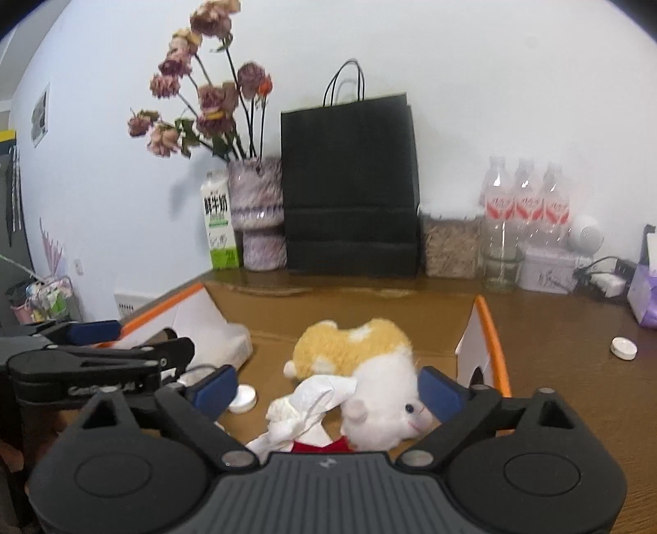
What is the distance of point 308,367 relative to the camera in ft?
0.837

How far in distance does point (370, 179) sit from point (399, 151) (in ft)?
0.237

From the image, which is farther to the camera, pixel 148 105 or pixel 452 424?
pixel 148 105

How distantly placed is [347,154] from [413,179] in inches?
4.91

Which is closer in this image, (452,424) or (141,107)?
(452,424)

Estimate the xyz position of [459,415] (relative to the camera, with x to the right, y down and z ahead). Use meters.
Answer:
(0.035, 0.032, 0.072)

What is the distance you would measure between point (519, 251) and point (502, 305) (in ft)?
0.407

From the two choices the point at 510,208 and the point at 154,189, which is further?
the point at 154,189

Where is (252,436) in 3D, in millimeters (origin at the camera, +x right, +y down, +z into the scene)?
(-63, 113, 225)

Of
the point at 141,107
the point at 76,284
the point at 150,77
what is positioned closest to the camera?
the point at 150,77

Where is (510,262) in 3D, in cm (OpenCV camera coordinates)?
(30.4, -5.9, 45.0)

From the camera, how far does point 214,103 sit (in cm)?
43.7

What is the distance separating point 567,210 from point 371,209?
391mm

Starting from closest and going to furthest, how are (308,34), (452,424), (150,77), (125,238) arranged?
(452,424), (308,34), (150,77), (125,238)

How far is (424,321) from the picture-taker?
11.69 inches

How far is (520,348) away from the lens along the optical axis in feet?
0.984

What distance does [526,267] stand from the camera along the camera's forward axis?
1.443 ft

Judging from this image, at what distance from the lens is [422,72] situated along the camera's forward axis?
1.555 feet

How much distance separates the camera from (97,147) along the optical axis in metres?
0.866

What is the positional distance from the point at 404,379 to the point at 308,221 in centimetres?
42.3

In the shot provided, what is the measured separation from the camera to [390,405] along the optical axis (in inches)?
7.57

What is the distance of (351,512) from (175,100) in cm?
100.1

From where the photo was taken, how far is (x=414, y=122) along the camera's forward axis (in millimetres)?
526
